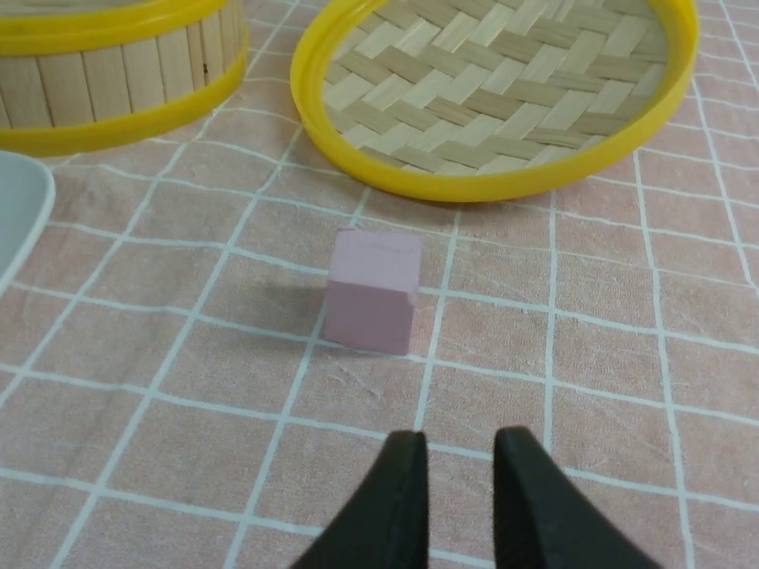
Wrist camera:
Q1. Give me the width of the cube, please. In mm, please. No need to be exact. Just the number.
A1. 33

Q2. I'm curious how long the cube is. In mm, please. No need to be exact. Just the number.
A2. 47

Q3. How far is the cube from where the picture was taken? In mm, please. No need to be exact. Just the number.
A3. 266

